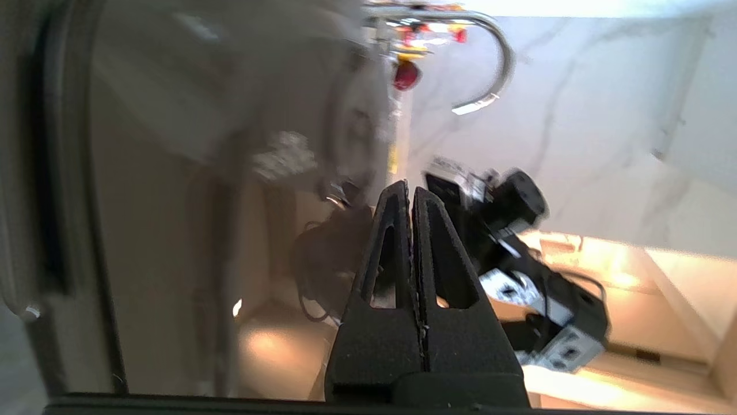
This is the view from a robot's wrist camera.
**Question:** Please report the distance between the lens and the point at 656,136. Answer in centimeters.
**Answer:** 70.7 centimeters

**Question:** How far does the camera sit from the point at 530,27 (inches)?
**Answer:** 28.1 inches

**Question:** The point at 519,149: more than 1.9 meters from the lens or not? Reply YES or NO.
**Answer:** NO

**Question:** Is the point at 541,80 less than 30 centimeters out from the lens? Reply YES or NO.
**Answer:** NO

